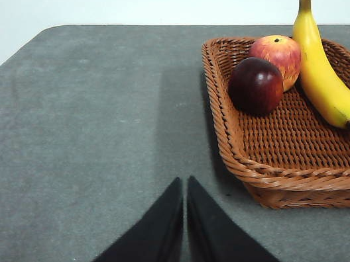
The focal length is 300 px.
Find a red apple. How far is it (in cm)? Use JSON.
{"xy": [278, 57], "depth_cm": 36.7}
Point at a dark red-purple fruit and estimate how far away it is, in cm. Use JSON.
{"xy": [256, 85], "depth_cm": 33.1}
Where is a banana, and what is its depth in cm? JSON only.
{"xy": [321, 69], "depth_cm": 37.1}
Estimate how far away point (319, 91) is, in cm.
35.4
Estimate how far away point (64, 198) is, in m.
0.265
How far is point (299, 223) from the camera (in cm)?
24.6
